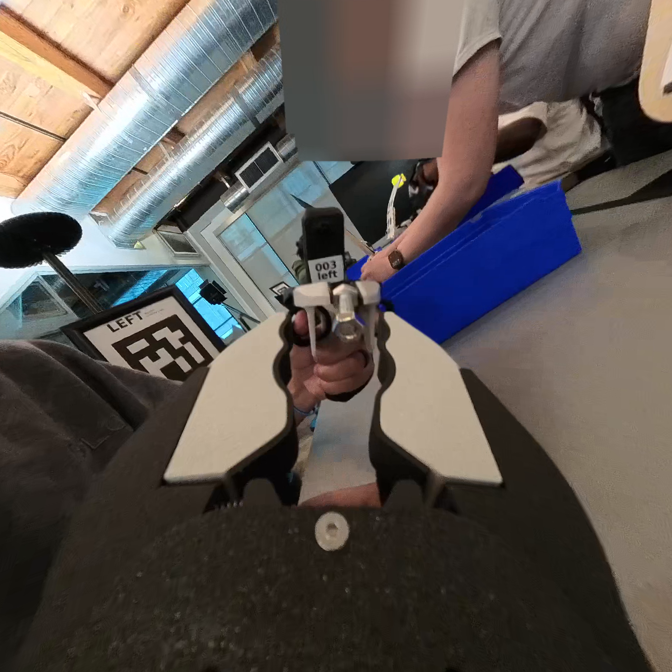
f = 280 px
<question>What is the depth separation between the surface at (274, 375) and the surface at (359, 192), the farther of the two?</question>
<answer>3.69 m more distance.</answer>
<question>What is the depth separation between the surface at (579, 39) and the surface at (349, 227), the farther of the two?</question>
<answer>4.02 m more distance.</answer>
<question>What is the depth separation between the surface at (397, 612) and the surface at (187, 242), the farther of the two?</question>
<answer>4.68 m more distance.</answer>
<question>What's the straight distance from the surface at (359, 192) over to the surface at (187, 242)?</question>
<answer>Just about 2.97 m.</answer>
